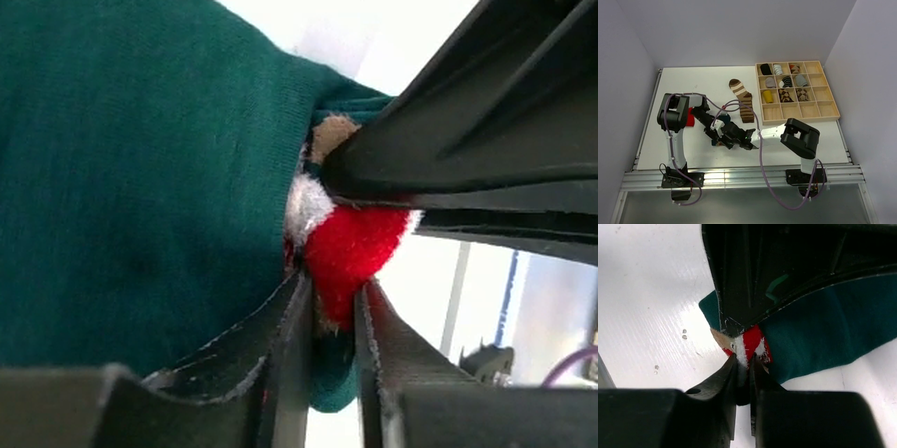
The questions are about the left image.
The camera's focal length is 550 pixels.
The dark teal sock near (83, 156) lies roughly 74 millimetres from the fingertips.
